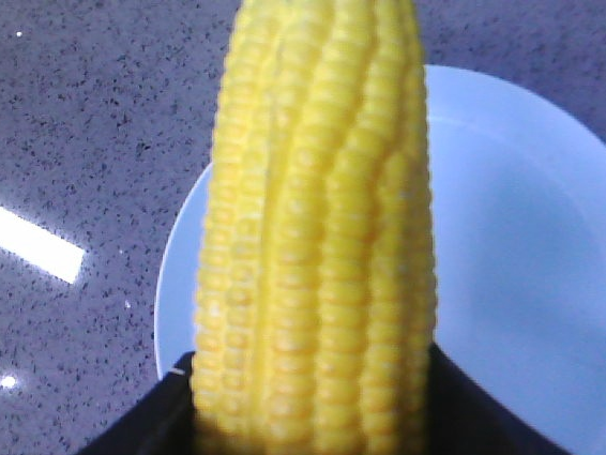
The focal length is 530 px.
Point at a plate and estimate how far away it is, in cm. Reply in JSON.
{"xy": [531, 267], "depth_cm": 19.2}
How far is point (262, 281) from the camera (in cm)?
8.3
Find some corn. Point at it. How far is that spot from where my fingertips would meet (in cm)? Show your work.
Where the fingertips would meet: pixel (315, 389), depth ≈ 11.7 cm
Corn: pixel (315, 267), depth ≈ 8.2 cm
Forward = object depth − fingertip depth = 8.2 − 11.7 = -3.5 cm
Right of the fingertips ≈ -0.1 cm
Down from the fingertips ≈ -2.8 cm
Distance = √(forward² + right² + down²) = √((-3.5)² + (-0.1)² + (-2.8)²) = 4.5 cm
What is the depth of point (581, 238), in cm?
18.9
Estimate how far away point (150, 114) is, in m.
0.26
